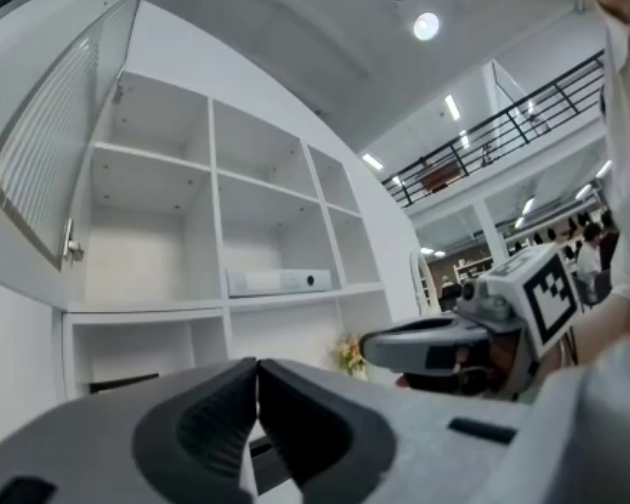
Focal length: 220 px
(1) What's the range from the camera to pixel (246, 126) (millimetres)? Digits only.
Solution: 701
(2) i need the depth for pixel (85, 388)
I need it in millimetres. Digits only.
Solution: 204
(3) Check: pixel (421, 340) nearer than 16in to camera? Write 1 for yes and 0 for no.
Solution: 1
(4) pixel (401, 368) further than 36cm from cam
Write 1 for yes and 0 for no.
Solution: 0
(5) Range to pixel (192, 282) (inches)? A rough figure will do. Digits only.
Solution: 19
